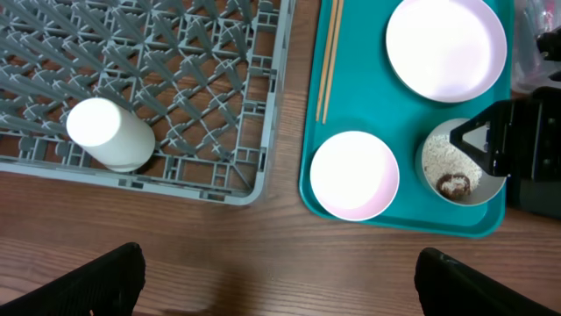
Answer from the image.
For the teal tray at pixel [377, 108] to get to the small white cup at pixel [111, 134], it must be dragged across the image to the left.
Toward the dish rack at pixel [184, 86], the small white cup must move in the image in this vertical direction: up.
The side of the image the teal tray at pixel [377, 108] must move toward to reach the dish rack at pixel [184, 86] is the left.
Pushing the small white cup to the teal tray at pixel [377, 108] moves it, in depth from the camera, farther
